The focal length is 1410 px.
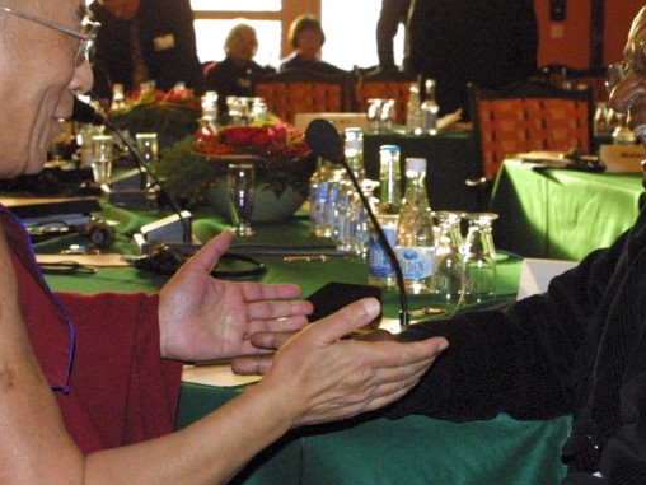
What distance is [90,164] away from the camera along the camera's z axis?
15.0 ft

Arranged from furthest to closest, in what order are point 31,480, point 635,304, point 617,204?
1. point 617,204
2. point 635,304
3. point 31,480

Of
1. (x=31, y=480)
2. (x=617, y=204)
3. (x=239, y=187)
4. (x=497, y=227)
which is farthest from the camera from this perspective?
(x=497, y=227)

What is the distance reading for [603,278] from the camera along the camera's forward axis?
6.57 feet

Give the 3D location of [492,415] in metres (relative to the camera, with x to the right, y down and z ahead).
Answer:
(0.23, 0.23, 1.88)

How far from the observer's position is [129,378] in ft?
5.87

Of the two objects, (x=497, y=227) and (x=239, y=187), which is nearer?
(x=239, y=187)

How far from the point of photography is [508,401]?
1.90 meters

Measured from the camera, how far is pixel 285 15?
35.0 ft

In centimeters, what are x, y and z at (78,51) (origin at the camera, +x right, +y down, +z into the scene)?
(-26, -21, 153)

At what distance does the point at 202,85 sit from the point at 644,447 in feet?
21.5

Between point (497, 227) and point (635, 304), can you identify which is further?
point (497, 227)

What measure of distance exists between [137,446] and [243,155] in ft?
6.91

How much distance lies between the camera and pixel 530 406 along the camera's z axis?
1.91 m

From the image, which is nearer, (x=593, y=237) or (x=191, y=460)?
(x=191, y=460)

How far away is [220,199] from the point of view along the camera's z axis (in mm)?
3551

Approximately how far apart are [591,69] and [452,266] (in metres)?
7.64

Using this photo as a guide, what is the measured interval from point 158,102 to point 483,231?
2.47 metres

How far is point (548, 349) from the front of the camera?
6.46 ft

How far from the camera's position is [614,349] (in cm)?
160

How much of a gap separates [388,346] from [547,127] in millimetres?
4552

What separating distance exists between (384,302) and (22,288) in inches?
44.0

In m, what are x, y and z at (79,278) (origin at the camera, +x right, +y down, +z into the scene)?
(-0.46, 0.07, 2.70)
